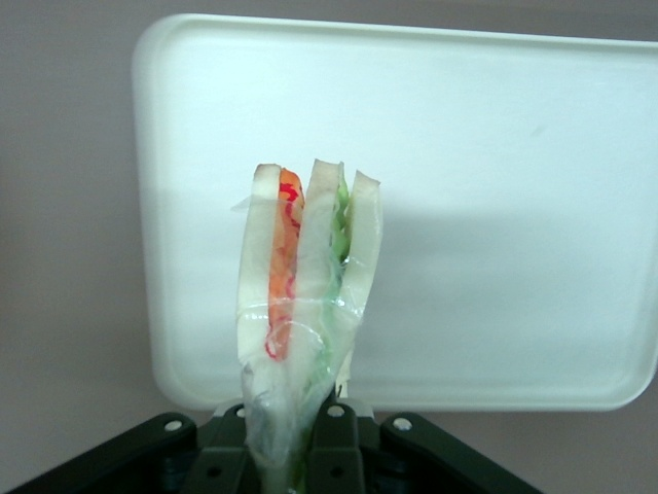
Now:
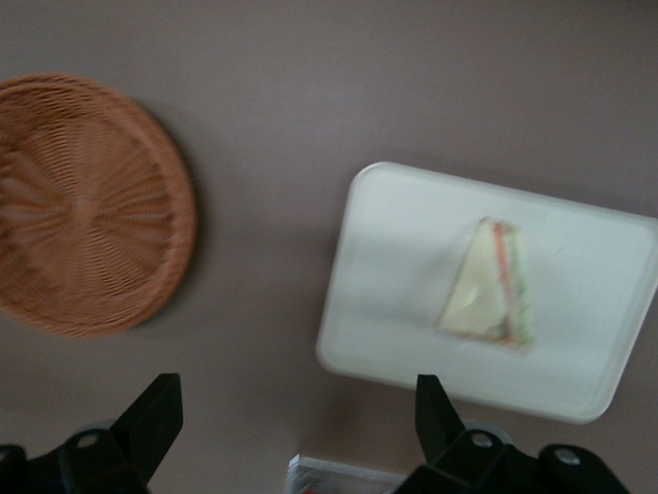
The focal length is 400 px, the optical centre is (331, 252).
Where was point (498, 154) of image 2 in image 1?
out of view
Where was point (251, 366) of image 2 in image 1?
[70, 419]
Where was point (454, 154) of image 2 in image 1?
out of view
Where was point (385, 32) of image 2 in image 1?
out of view
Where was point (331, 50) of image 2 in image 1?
out of view
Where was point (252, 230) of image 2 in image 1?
out of view
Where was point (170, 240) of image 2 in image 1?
out of view
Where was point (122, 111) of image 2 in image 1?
out of view
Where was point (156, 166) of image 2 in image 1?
out of view
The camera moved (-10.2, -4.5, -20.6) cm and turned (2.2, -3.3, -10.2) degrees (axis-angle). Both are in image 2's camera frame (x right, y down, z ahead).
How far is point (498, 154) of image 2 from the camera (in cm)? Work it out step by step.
Match in image 1: out of view, so can't triangulate
Depth by eye ≈ 45.7 cm
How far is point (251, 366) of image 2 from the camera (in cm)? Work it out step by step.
Match in image 1: (70, 419)
Lens distortion: small
Without the rotation = (70, 419) rotated by (-2.2, 3.3, 10.2) degrees = (72, 385)
Parallax in x = 72 − 251 = -179 px
Pixels from centre = 72 − 331 = -259 px
Depth = (focal length × move right − pixels from centre × move ahead) ÷ parallax = (400 × (-10.2) − (-259) × (-20.6)) ÷ (-179) = (-4080 − 5335.4) ÷ (-179) = -9415.4 ÷ (-179) = 52.6 cm
